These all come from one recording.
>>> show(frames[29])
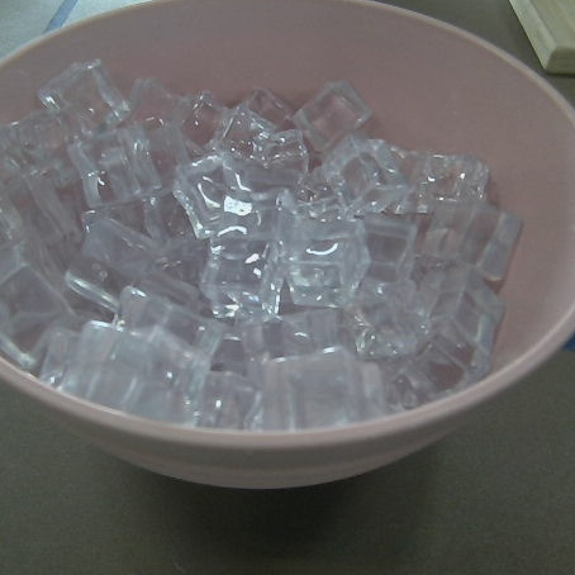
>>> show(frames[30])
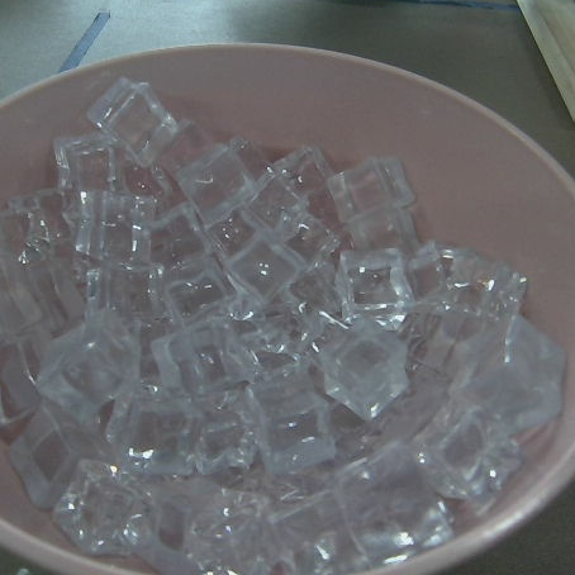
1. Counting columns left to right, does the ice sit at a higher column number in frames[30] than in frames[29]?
No
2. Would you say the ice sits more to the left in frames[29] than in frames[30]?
No
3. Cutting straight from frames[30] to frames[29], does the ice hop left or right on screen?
Right
